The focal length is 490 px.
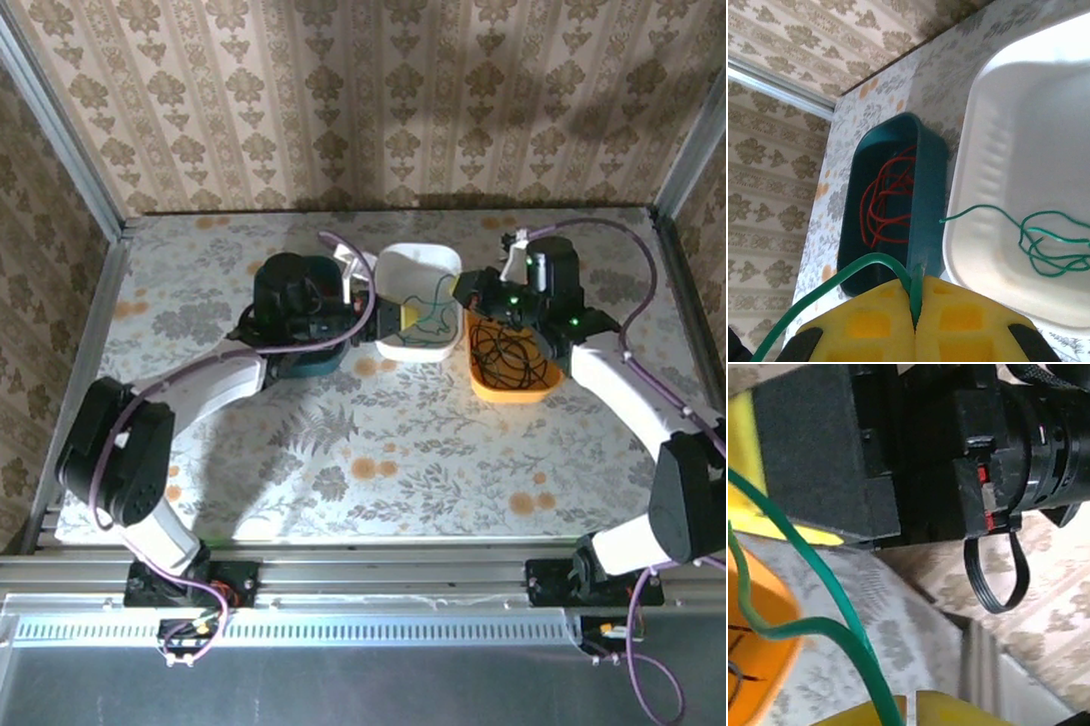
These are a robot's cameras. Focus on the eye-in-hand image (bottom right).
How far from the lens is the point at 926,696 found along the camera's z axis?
0.088 meters

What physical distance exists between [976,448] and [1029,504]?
0.204 ft

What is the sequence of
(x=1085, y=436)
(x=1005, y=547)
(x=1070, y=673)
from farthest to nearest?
(x=1070, y=673)
(x=1005, y=547)
(x=1085, y=436)

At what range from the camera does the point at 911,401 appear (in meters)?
0.170

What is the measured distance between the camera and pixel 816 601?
0.517 m

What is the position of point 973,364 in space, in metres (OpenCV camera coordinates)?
(0.019, -0.055, 0.148)

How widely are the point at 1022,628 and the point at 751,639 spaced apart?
479 mm

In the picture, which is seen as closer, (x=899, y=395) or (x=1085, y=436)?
(x=899, y=395)

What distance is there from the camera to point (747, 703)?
318 mm

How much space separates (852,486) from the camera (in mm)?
149

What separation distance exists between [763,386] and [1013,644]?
69.9cm

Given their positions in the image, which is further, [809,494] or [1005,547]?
[1005,547]

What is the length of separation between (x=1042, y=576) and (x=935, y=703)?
0.657m

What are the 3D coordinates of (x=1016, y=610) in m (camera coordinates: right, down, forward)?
(0.162, 0.099, 0.745)

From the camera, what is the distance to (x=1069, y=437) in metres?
0.197

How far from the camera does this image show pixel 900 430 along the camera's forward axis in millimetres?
165

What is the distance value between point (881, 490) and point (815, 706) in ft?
1.032

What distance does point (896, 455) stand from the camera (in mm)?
164

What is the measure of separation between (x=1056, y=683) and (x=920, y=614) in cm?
29.5

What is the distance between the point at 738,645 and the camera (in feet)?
1.256

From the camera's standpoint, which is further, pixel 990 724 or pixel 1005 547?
pixel 1005 547

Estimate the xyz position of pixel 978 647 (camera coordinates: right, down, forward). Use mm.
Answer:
(100, 147, 711)

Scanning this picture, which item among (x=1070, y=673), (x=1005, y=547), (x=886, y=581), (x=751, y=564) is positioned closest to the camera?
(x=751, y=564)
